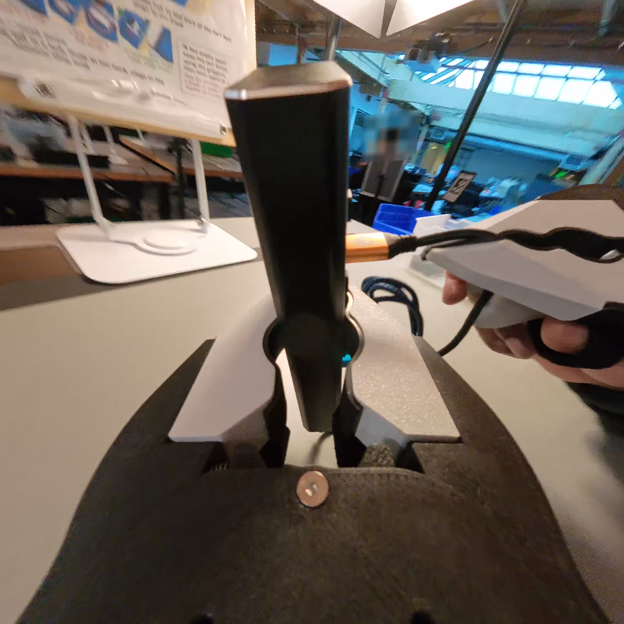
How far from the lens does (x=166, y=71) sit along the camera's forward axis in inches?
12.91

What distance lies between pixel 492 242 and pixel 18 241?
1.584 ft

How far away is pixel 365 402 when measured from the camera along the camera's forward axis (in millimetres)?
71

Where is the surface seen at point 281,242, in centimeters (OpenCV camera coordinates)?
(-0.8, -1.8, 6.9)

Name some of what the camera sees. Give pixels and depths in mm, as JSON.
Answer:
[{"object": "copper-coloured plug", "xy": [366, 248], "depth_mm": 104}, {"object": "black USB hub", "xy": [293, 209], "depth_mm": 62}, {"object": "grey table", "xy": [101, 354], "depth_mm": 216}]

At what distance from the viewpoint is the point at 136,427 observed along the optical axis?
6.6 centimetres

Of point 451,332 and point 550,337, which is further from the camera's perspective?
point 451,332

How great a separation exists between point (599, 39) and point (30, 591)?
7.065 m

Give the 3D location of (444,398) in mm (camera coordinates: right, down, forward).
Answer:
(36, 24, 72)

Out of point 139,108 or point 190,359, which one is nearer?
point 190,359

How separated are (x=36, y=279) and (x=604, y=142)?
25.052 feet

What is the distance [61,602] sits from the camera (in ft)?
0.134

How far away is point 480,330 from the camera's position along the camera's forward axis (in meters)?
0.193

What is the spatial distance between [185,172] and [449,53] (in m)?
6.278

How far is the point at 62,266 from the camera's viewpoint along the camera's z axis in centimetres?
29.7

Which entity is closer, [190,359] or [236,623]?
[236,623]

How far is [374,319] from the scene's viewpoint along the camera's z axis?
0.103 metres

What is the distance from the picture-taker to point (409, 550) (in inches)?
1.69
